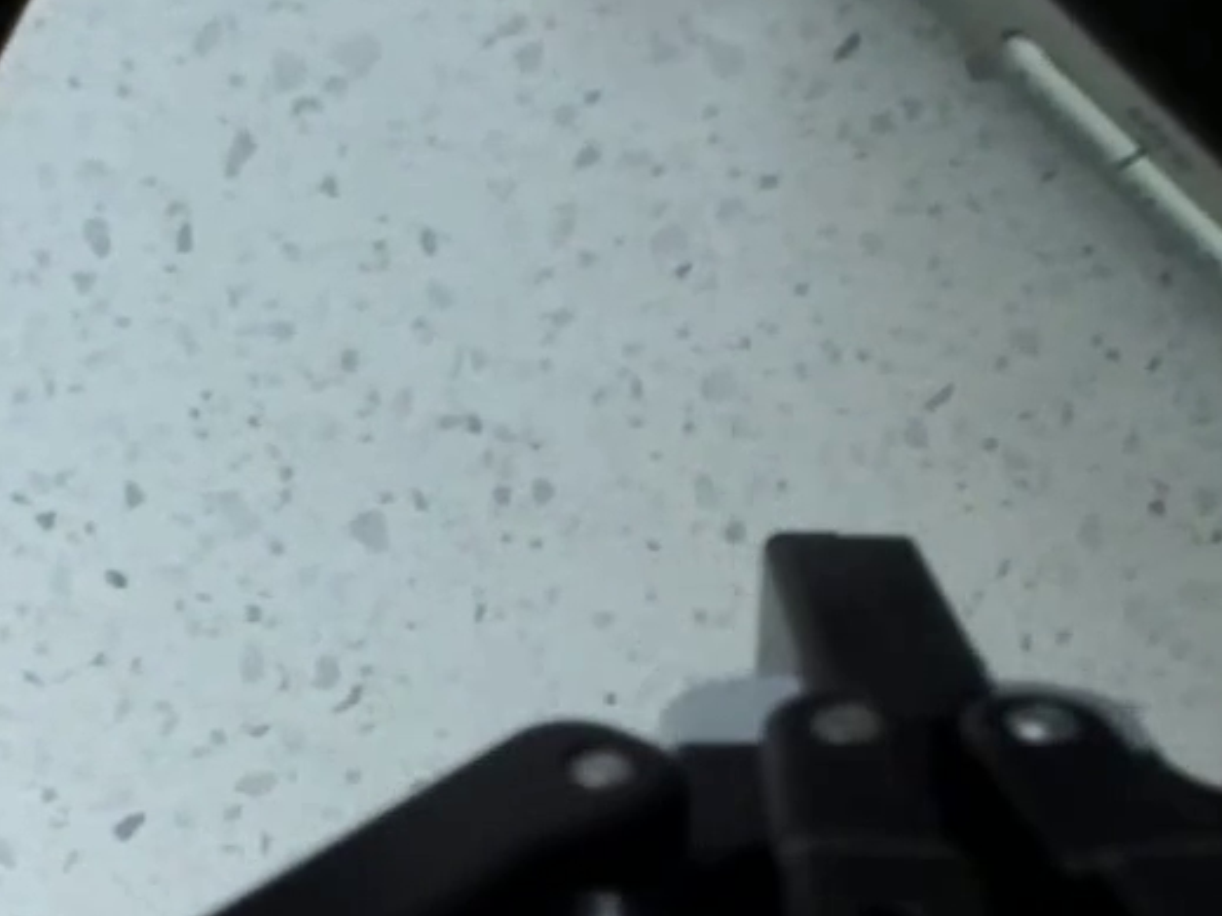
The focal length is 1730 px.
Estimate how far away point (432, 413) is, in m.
0.224
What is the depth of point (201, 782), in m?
0.222
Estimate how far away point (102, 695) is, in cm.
22.2
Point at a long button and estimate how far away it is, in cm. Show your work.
Location: (1027, 60)
Edges: (1005, 42), (1127, 161)
Apparent size = sqrt((1127 - 1005)^2 + (161 - 42)^2) = 170 px
Actual size ≈ 2.0 cm
Distance from the camera = focal length * actual size / apparent size = 1730 * 2.0 / 170 = 20.4 cm
